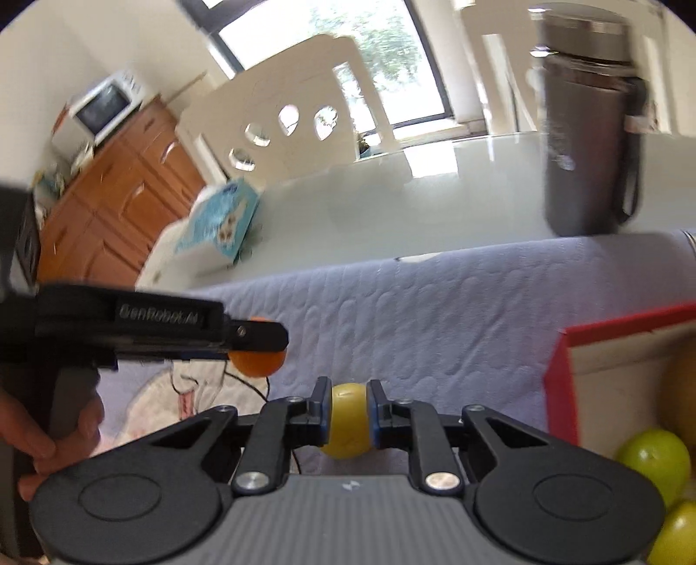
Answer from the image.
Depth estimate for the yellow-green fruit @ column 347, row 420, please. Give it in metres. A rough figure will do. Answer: 0.16 metres.
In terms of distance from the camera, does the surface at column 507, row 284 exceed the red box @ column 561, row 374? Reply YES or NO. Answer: YES.
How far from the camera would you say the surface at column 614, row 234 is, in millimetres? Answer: 192 millimetres.
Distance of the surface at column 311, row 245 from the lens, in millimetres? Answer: 360 millimetres.
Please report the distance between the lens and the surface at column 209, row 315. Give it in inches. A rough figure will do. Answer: 5 inches.
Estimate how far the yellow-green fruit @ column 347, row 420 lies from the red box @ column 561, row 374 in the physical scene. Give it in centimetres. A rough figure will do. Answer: 11 centimetres.
